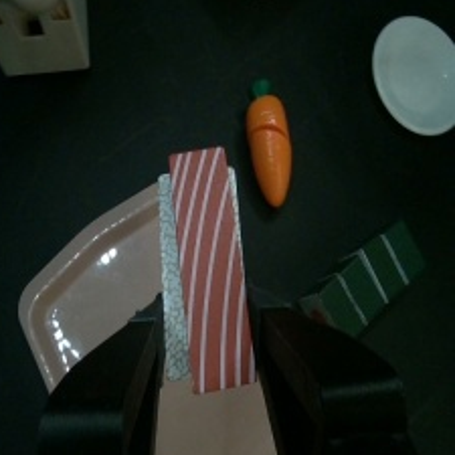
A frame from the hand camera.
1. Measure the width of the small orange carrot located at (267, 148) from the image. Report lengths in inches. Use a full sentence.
To fit around the small orange carrot located at (267, 148), the fingers should spread 1.5 in.
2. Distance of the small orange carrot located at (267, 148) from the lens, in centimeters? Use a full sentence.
Measured from the camera, the small orange carrot located at (267, 148) is 27.6 cm away.
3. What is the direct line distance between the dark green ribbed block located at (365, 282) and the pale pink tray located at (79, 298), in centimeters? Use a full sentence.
The estimated distance from the pale pink tray located at (79, 298) to the dark green ribbed block located at (365, 282) is 23.7 cm.
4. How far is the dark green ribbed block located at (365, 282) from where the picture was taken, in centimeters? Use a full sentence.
The estimated depth of the dark green ribbed block located at (365, 282) from the camera is 25.4 cm.
